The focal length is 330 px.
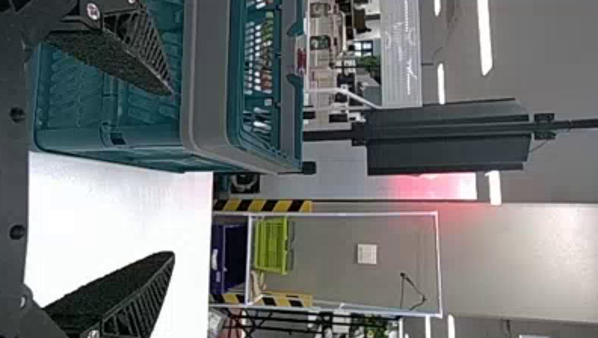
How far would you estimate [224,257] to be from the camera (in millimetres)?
1829

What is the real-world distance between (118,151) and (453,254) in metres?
2.103

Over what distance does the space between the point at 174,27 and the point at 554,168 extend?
3.185m

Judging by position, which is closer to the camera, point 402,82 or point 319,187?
point 402,82

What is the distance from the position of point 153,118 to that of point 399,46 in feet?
5.369

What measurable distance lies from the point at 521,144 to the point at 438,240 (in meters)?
0.860

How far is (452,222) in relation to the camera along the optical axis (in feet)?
6.793

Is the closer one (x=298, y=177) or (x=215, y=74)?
(x=215, y=74)

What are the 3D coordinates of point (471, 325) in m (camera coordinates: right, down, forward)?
(1.791, 1.621, 3.337)

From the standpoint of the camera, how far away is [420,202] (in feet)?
7.065

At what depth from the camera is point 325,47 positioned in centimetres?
157.5

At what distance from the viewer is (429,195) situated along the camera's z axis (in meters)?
2.156

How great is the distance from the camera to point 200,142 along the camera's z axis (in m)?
0.307

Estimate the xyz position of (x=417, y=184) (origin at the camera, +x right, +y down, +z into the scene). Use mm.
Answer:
(791, 106, 2177)

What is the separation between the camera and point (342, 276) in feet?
7.107

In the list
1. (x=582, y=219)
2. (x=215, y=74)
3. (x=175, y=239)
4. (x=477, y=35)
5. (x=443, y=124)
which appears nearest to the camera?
(x=215, y=74)

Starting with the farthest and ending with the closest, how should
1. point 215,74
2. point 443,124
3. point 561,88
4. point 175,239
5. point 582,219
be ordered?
point 561,88, point 582,219, point 443,124, point 175,239, point 215,74

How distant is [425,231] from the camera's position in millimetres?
2108

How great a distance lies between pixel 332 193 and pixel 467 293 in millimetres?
1041

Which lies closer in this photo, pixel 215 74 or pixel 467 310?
pixel 215 74

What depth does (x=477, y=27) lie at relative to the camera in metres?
4.340

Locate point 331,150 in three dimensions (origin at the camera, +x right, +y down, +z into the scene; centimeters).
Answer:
(22.8, -13.3, 231.5)

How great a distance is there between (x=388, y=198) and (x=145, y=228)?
1881 mm
